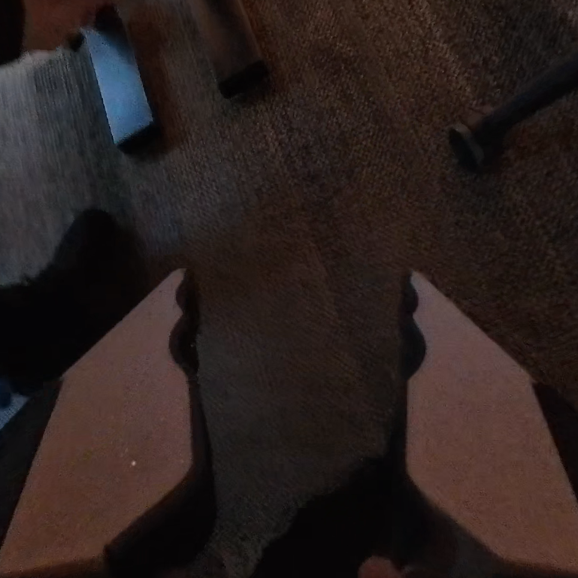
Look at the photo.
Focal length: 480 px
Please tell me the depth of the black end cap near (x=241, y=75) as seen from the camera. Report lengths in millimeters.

That's 716 mm.

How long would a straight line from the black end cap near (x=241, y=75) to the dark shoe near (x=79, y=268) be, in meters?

The distance is about 0.365 m.

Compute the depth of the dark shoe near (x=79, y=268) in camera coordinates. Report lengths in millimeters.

721 mm.

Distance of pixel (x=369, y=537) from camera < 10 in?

No

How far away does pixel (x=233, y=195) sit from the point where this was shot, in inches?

27.8 in or so.

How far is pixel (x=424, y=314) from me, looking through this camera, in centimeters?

It's 11.1 cm away.

